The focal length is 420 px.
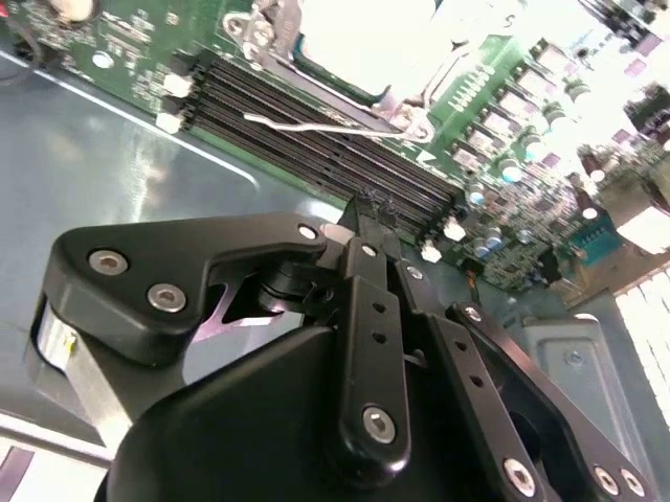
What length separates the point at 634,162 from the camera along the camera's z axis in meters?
0.187

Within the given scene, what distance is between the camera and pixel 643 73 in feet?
0.529

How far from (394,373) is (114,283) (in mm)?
50

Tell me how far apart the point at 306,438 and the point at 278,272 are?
0.165 feet

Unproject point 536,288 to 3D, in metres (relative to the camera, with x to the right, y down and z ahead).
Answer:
(0.120, 0.023, 0.244)

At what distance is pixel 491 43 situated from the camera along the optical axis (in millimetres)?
162

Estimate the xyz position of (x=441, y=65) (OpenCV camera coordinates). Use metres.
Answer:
(0.044, -0.074, 0.167)

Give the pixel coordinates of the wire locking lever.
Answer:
(336,129)

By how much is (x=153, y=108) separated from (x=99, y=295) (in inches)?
6.70

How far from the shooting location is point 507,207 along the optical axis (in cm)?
21.5

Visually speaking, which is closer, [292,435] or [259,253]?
[292,435]

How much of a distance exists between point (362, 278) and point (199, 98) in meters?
0.138

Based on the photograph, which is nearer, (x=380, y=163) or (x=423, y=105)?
(x=423, y=105)

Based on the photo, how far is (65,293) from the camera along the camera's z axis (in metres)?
0.067

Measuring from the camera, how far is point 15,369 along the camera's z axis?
118 millimetres

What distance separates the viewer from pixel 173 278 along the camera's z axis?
7.6 centimetres

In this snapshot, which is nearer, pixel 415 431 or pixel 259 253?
pixel 415 431

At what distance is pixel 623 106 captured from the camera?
171 millimetres
